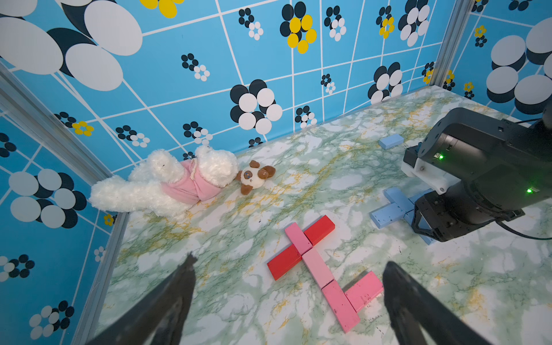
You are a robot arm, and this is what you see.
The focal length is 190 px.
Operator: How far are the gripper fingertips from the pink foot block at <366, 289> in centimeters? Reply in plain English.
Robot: Distance from the claw tips to the pink foot block at <366, 289> is estimated at 29.6 cm.
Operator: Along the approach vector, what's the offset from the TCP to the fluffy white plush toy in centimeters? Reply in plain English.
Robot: In the gripper's forward direction, the gap from the tips to the fluffy white plush toy measures 28.0 cm.
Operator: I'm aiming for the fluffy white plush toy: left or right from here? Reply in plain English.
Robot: Relative to the end effector, the fluffy white plush toy falls on the left.
